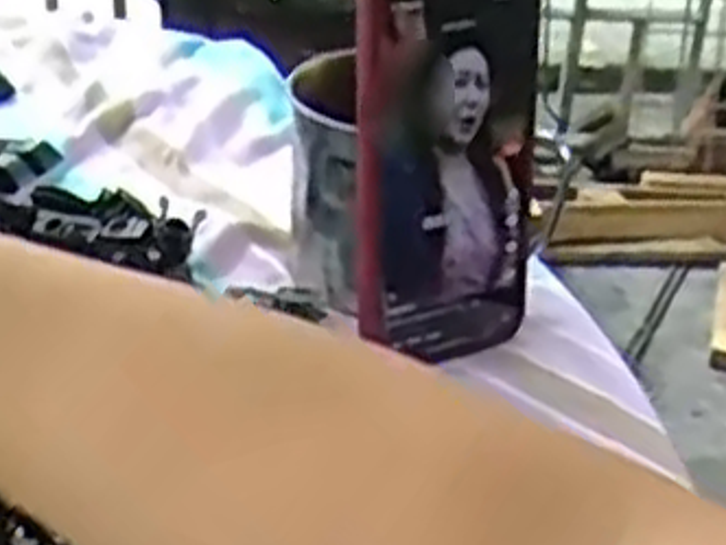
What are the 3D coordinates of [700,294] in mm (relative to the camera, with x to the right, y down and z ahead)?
(643, 42, 2580)

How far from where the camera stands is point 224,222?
0.630 meters

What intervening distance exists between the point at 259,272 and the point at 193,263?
0.098 ft

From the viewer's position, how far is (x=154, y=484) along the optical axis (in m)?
0.281

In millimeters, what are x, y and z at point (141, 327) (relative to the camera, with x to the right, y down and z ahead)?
(-45, 11, 275)

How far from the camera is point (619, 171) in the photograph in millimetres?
2922

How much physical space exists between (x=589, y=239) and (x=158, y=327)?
228.5 centimetres

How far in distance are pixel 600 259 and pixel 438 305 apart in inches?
79.90

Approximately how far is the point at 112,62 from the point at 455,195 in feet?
1.157

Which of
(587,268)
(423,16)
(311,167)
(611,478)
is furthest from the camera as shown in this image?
(587,268)

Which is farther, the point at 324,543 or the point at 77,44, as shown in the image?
the point at 77,44

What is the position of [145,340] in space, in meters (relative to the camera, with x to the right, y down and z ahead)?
(-0.044, 0.014, 0.274)

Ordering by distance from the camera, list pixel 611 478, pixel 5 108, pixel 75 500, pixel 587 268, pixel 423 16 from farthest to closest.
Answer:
pixel 587 268 → pixel 5 108 → pixel 423 16 → pixel 75 500 → pixel 611 478

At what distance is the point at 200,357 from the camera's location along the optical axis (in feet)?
0.891

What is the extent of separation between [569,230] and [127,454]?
7.414 ft

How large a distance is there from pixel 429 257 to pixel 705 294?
6.991 ft

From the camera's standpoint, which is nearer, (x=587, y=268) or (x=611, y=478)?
(x=611, y=478)

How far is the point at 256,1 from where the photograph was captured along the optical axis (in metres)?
2.675

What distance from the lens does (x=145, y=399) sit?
276 mm

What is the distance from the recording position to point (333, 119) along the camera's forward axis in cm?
54.7

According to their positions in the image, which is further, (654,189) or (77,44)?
(654,189)

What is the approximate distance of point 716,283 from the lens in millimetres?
2567

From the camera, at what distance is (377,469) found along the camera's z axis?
0.866ft
